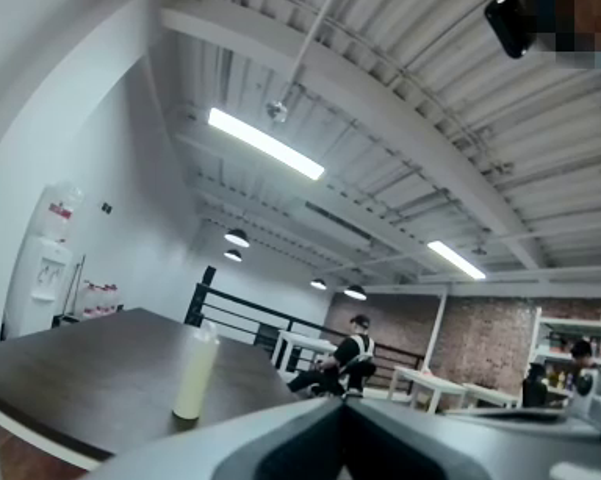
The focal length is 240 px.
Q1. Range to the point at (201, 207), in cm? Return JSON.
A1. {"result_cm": 555}

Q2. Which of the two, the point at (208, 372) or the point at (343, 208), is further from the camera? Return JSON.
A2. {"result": "point at (343, 208)"}

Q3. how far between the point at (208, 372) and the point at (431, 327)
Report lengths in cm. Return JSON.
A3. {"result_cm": 461}

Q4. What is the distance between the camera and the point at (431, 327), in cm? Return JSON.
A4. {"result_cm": 388}

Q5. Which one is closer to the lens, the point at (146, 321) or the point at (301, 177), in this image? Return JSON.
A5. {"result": "point at (146, 321)"}

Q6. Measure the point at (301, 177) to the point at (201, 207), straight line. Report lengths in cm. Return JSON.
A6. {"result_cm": 317}

